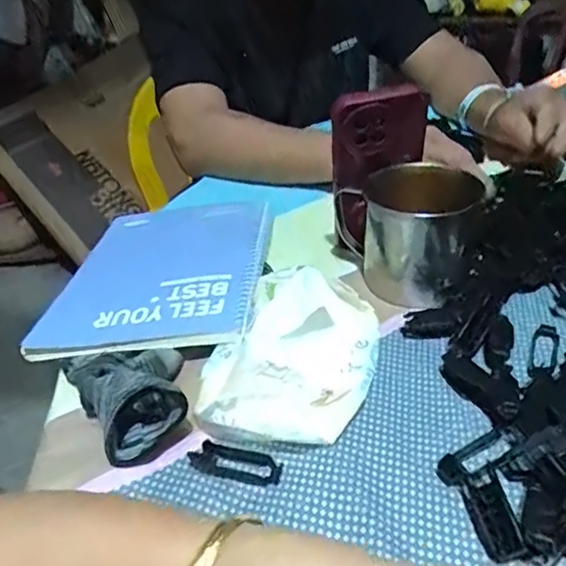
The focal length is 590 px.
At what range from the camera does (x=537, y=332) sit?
0.432 meters

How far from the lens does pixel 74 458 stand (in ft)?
1.304

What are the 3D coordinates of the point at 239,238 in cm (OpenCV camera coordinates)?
(-5.2, -5.3, 70.1)

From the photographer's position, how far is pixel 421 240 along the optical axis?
468 mm

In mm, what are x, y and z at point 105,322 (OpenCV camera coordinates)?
(-143, 32, 474)

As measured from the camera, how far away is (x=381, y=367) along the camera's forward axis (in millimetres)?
407

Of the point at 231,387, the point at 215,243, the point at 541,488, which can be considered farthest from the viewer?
the point at 215,243

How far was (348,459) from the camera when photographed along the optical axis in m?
0.351

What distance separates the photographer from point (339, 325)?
0.427 meters

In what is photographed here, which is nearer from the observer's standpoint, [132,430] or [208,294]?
[132,430]

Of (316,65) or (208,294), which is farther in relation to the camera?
(316,65)

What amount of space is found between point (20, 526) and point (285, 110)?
1.023 m

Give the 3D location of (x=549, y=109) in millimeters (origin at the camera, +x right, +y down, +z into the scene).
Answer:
(288, -187, 636)

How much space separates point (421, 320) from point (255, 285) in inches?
5.18

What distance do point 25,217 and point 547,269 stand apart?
8.257ft

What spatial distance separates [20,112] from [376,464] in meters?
2.254

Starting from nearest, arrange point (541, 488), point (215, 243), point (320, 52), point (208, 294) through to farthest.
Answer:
point (541, 488), point (208, 294), point (215, 243), point (320, 52)

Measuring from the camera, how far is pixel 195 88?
0.809 metres

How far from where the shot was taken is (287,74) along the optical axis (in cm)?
111.5

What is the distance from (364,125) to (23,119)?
217.0 cm

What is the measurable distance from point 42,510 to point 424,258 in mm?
328

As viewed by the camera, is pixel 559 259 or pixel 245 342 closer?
pixel 245 342

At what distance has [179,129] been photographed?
0.883 m
